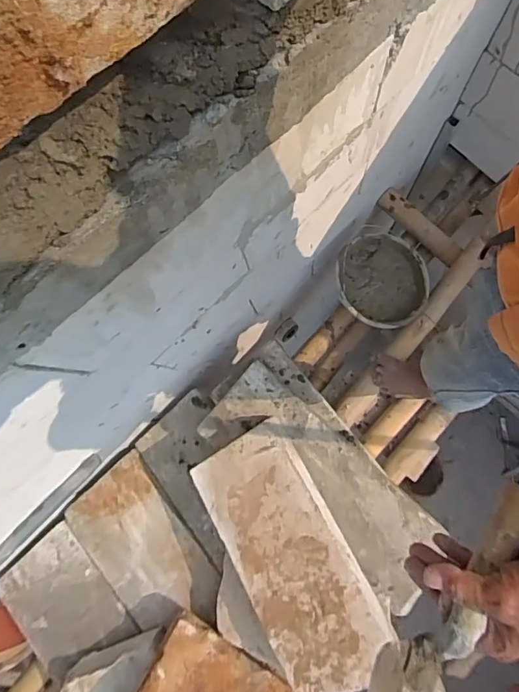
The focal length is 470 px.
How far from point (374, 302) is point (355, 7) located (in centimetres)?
95.1

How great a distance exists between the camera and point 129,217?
442 millimetres

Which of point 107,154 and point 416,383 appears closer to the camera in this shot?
point 107,154

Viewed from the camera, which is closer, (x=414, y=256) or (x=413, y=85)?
(x=413, y=85)

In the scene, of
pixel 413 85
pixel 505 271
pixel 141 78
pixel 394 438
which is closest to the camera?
pixel 141 78

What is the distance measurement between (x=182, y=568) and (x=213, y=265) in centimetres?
83.9

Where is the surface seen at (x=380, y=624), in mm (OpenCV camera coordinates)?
(249, 504, 1060)

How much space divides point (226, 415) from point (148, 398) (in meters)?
0.18

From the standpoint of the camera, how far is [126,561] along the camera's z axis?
4.379ft

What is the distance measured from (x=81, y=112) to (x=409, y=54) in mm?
543

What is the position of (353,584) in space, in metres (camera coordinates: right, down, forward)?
(0.198, 0.432, 1.054)

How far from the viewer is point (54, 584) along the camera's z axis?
1.36m

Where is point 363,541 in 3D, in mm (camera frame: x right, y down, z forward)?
(256, 416, 1218)

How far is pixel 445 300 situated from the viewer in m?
1.30

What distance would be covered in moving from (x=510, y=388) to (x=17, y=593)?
50.28 inches

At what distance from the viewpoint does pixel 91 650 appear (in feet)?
4.41

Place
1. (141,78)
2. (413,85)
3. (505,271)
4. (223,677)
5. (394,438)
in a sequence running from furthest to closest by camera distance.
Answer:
1. (394,438)
2. (223,677)
3. (413,85)
4. (505,271)
5. (141,78)

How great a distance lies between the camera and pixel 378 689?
44.5cm

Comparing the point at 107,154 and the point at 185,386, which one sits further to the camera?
the point at 185,386

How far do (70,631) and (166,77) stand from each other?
1.35m

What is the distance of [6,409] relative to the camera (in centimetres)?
61.4

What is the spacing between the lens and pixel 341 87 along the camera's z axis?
0.55 meters

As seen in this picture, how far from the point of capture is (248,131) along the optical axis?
1.547 ft
